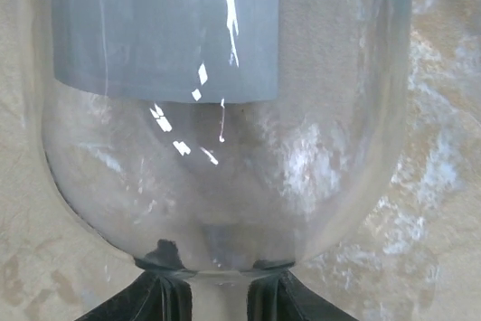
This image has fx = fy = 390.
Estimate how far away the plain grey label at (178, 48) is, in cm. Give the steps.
True size ≈ 9.0 cm
Edge pixels: (53, 48), (278, 48)
Size in the image = 278 - 53 = 225 px
Depth = focal length · true size / size in the image = 390 · 9.0 / 225 = 15.6 cm
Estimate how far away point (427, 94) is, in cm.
15.9
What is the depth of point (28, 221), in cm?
18.0
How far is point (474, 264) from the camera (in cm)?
17.9
